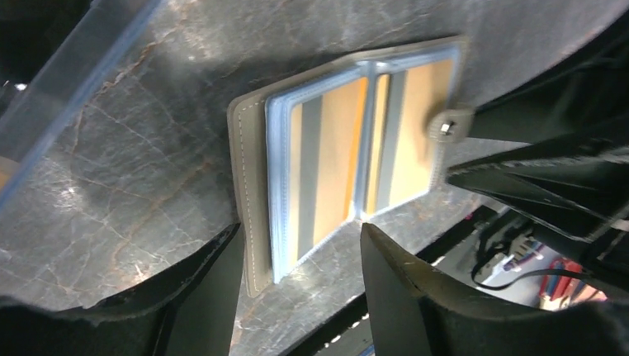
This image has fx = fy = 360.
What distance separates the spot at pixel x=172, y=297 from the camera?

74 mm.

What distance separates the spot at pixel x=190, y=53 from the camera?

131 mm.

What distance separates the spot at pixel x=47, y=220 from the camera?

129 mm.

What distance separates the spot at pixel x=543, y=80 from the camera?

198 mm.

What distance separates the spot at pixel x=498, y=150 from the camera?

298 mm.

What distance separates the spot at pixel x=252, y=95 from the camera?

151 mm.

